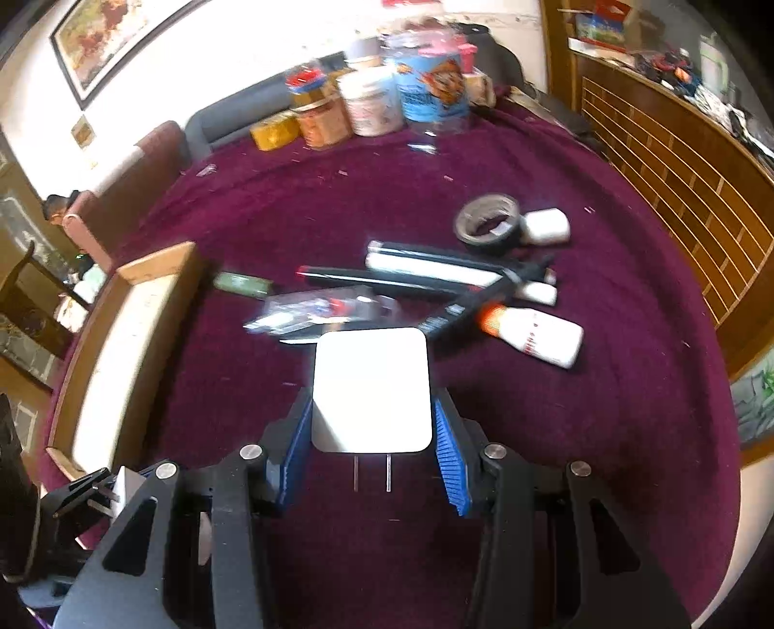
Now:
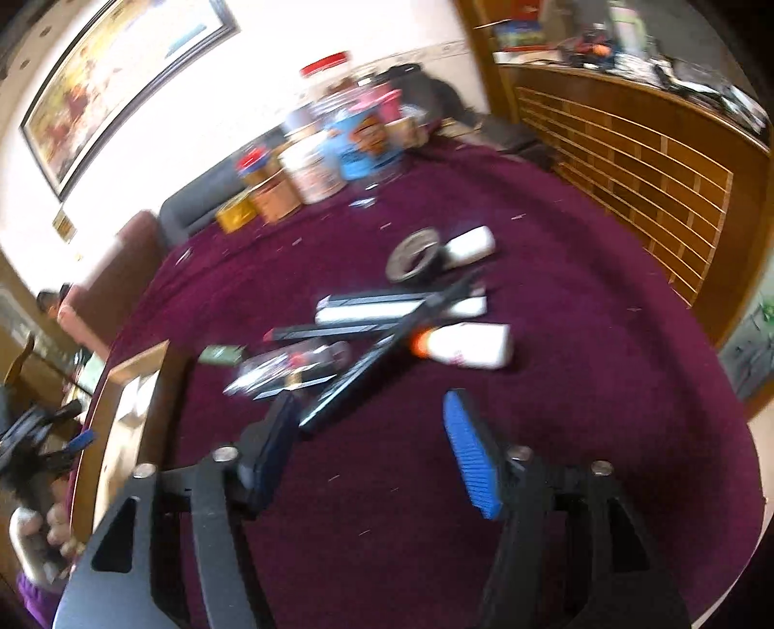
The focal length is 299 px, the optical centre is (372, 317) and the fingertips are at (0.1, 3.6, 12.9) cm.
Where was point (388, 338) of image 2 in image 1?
[457, 306]
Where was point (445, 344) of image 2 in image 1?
[516, 327]
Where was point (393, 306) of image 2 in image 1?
[459, 270]
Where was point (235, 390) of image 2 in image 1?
[259, 329]
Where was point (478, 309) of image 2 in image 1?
[550, 298]
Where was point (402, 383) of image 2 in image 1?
[462, 358]
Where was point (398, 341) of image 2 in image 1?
[470, 313]
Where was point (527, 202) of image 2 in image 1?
[598, 196]
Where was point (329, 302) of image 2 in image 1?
[382, 249]
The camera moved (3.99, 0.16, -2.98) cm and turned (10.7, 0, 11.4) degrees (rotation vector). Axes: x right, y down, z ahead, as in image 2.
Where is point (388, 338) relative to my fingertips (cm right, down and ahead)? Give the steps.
Same point in image 1: (457, 306)
Lens distortion: small
With the camera's turn undone = (457, 306) rotated by (-10.7, 0, -11.4) degrees = (459, 345)
Shift in x = 459 − 388 = 71 px
Pixels from centre = 459 − 372 = 87 px
Depth = (focal length × move right − pixels from centre × move ahead) / shift = (299 × 3.99 − 87 × (-2.98)) / 71 = (1193.01 − (-259.26)) / 71 = 1452.27 / 71 = 20.5 cm
Right of the camera = (x − centre x) × depth / focal length = (388 − 372) × 20.5 / 299 = 1.1 cm
Down from the camera = (y − centre y) × depth / focal length = (338 − 317) × 20.5 / 299 = 1.4 cm
From the fingertips = (right, down, depth) − fingertips = (1.1, 1.4, 20.5) − (0.1, 3.6, 12.9) = (1.0, -2.2, 7.6) cm
Between the fingers? no
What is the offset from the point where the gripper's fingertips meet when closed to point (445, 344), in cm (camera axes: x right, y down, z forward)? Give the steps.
Same point in image 1: (516, 327)
Lens distortion: too large to triangulate
Estimated depth ≈ 18.7 cm
Right of the camera = (x − centre x) × depth / focal length = (445 − 372) × 18.7 / 299 = 4.6 cm
Down from the camera = (y − centre y) × depth / focal length = (344 − 317) × 18.7 / 299 = 1.7 cm
From the fingertips = (right, down, depth) − fingertips = (4.6, 1.7, 18.7) − (0.1, 3.6, 12.9) = (4.5, -1.9, 5.8) cm
Between the fingers? no
